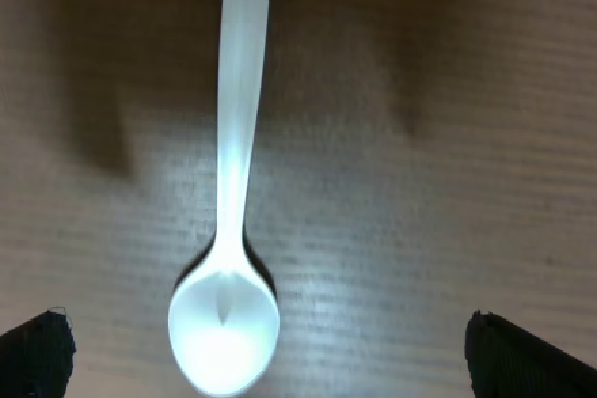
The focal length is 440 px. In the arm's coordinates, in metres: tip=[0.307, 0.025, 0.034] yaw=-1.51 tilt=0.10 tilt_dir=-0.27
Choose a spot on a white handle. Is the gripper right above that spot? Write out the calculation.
White handle: pixel (242, 23)
Spot straight below the gripper: (257, 235)
Error right in the picture ≈ -0.004 m
Error up in the picture ≈ 0.063 m
Picture right, in the arm's axes = (cos(yaw), sin(yaw)) = (cos(-1.51), sin(-1.51)) = (0.061, -0.998)
Picture up, in the arm's axes = (-sin(yaw), cos(yaw)) = (0.998, 0.061)
Move = error right * picture right + error up * picture up = -0.004 * (0.061, -0.998) + 0.063 * (0.998, 0.061) = (0.063, 0.008) m
New position = tip + move = (0.307, 0.025) + (0.063, 0.008) = (0.370, 0.033) m
Length of the move = sqrt(0.063^2 + 0.008^2) = 0.064 m
Lined up (within 0.02 m)? 0.064 >= 0.02, so no
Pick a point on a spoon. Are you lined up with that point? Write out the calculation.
Spoon: pixel (224, 314)
Spot straight below the gripper: (257, 235)
Error right in the picture ≈ -0.011 m
Error up in the picture ≈ -0.025 m
Picture right, in the arm's axes = (cos(yaw), sin(yaw)) = (cos(-1.51), sin(-1.51)) = (0.061, -0.998)
Picture up, in the arm's axes = (-sin(yaw), cos(yaw)) = (0.998, 0.061)
Move = error right * picture right + error up * picture up = -0.011 * (0.061, -0.998) + (-0.025) * (0.998, 0.061) = (-0.026, 0.009) m
New position = tip + move = (0.307, 0.025) + (-0.026, 0.009) = (0.281, 0.034) m
Length of the move = sqrt((-0.026)^2 + 0.009^2) = 0.028 m
Lined up (within 0.02 m)? 0.028 >= 0.02, so no
